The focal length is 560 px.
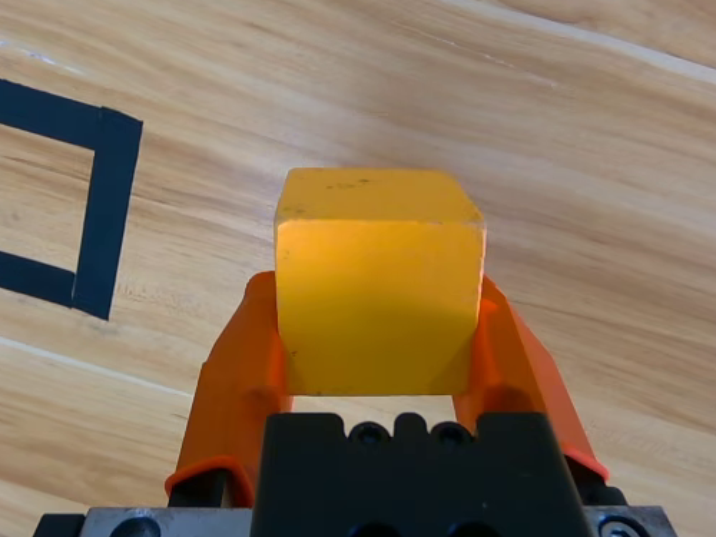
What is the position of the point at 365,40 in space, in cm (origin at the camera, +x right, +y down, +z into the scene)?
(0.3, -9.5, 23.3)

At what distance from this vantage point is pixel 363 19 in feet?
0.754

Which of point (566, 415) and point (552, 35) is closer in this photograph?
point (566, 415)

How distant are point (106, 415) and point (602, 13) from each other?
12.00 inches

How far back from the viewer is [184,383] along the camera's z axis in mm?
289

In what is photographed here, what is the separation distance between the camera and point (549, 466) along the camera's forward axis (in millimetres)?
75

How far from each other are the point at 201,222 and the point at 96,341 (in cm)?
8.8

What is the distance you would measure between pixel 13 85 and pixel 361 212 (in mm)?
215

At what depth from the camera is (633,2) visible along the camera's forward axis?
222 millimetres

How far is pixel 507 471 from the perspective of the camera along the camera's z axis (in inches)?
2.93

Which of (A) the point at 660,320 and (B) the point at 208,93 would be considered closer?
(B) the point at 208,93

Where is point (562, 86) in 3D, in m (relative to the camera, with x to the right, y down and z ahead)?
(0.085, -0.076, 0.234)

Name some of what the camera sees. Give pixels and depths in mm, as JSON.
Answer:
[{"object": "yellow cube", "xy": [378, 282], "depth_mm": 116}]

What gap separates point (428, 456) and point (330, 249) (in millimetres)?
49

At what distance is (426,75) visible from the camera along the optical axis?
236 millimetres

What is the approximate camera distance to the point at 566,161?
0.244m

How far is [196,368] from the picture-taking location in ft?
0.939

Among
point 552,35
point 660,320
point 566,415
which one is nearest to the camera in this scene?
point 566,415
